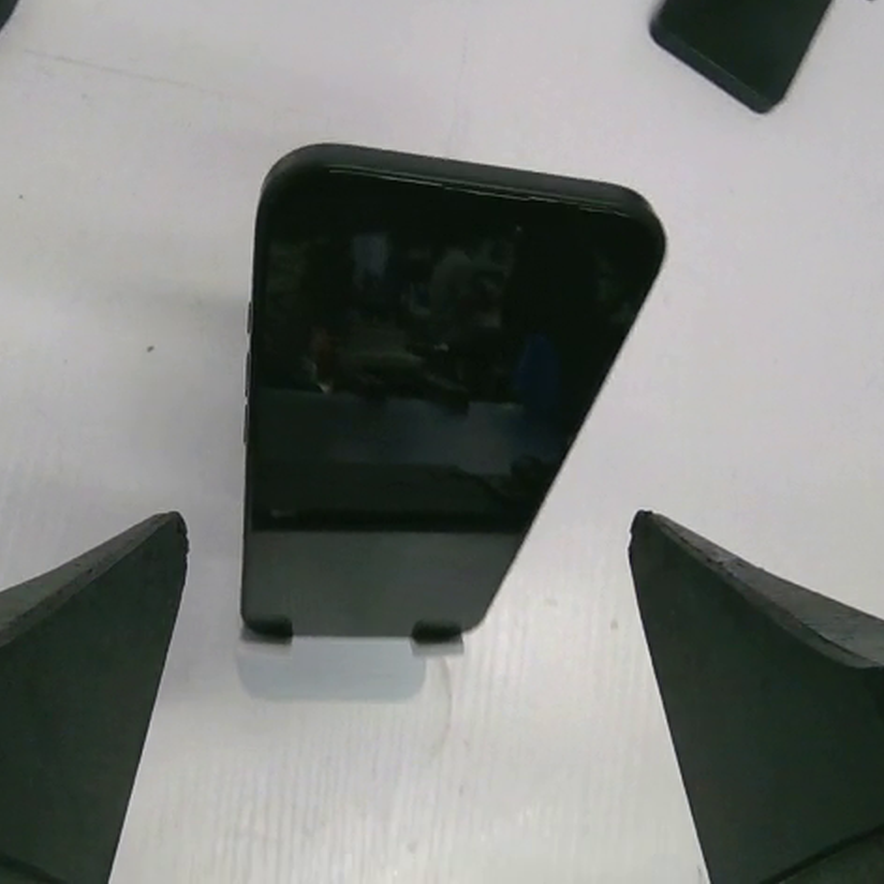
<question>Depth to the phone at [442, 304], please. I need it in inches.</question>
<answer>Somewhere near 5.2 in.</answer>
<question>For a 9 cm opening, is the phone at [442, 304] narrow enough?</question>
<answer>yes</answer>
